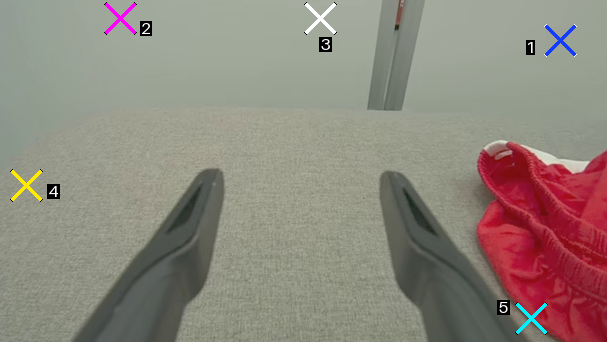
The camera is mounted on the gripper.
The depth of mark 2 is 27.5 inches.
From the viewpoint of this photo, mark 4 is 13.3 inches away.
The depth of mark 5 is 9.3 inches.
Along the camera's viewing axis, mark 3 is 28.6 inches out.
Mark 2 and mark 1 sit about 33.7 inches from each other.
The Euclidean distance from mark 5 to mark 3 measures 24.6 inches.
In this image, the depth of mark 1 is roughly 30.6 inches.
